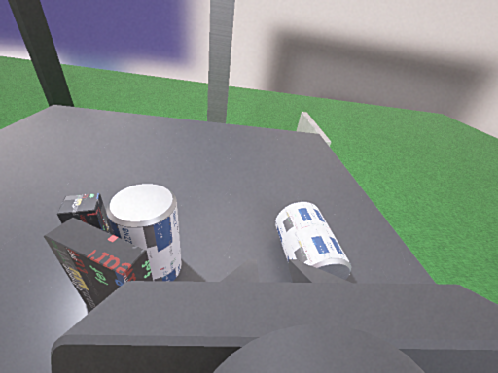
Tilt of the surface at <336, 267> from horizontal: 88°
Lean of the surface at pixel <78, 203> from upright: 90°
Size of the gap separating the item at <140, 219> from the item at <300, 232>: 14.3 cm
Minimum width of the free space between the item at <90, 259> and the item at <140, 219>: 1.1 cm
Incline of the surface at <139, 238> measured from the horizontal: 90°
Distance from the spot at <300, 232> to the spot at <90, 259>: 23.0 cm
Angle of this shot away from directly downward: 54°
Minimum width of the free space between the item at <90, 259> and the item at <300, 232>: 16.2 cm
